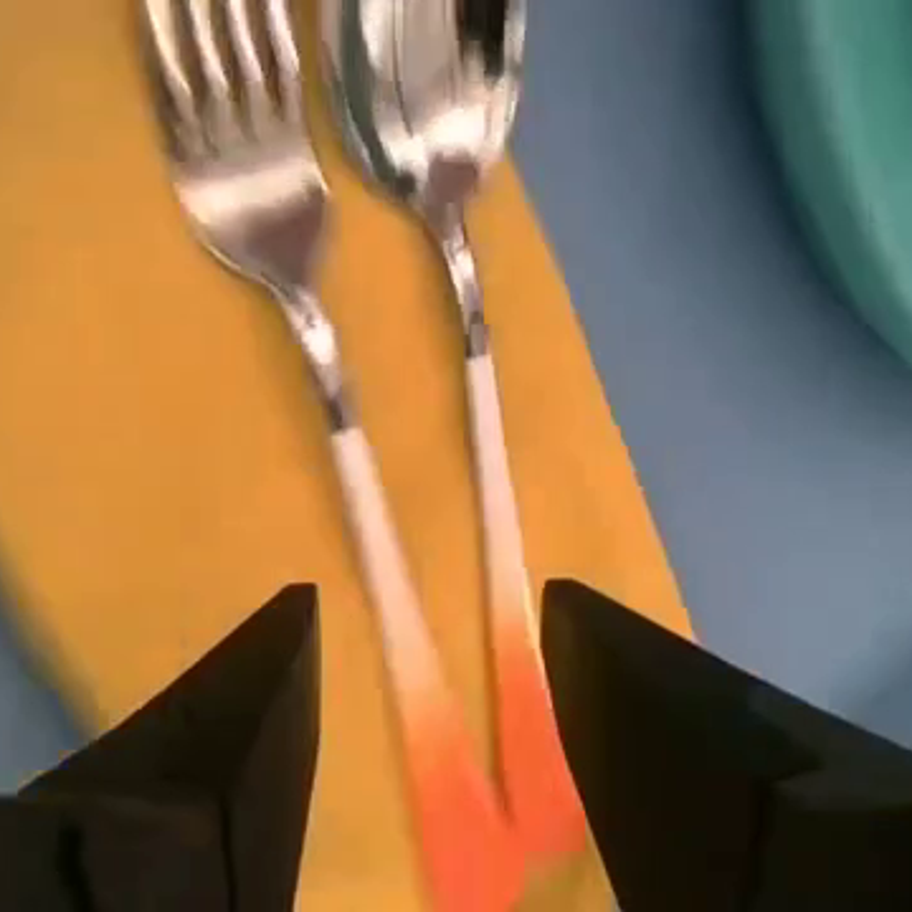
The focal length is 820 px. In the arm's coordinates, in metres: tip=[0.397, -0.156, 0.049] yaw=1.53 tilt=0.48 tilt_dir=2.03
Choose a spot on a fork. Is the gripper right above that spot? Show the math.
Fork: at (267, 203)
Going straight down, the gripper lands at: (300, 541)
Offset right in the image ~ -0.005 m
Offset up in the image ~ 0.060 m
Image right, in the arm's axes = (cos(yaw), sin(yaw)) = (cos(1.53), sin(1.53)) = (0.041, 0.999)
Image up, in the arm's axes = (-sin(yaw), cos(yaw)) = (-0.999, 0.041)
Move = offset right * image right + offset up * image up = -0.005 * (0.041, 0.999) + 0.060 * (-0.999, 0.041) = (-0.060, -0.003) m
Target = tip + move = (0.397, -0.156) + (-0.060, -0.003) = (0.337, -0.159) m
Length of the move = sqrt((-0.060)**2 + (-0.003)**2) = 0.060 m
Lined up (within 0.02 m)? 0.060 >= 0.02, so no
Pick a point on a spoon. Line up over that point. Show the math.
Spoon: at (431, 153)
Going straight down, the gripper lands at: (300, 541)
Offset right in the image ~ 0.023 m
Offset up in the image ~ 0.070 m
Image right, in the arm's axes = (cos(yaw), sin(yaw)) = (cos(1.53), sin(1.53)) = (0.041, 0.999)
Image up, in the arm's axes = (-sin(yaw), cos(yaw)) = (-0.999, 0.041)
Move = offset right * image right + offset up * image up = 0.023 * (0.041, 0.999) + 0.070 * (-0.999, 0.041) = (-0.069, 0.026) m
Target = tip + move = (0.397, -0.156) + (-0.069, 0.026) = (0.328, -0.130) m
Length of the move = sqrt((-0.069)**2 + 0.026**2) = 0.074 m
Lined up to begin with (within 0.02 m)? 0.074 >= 0.02, so no
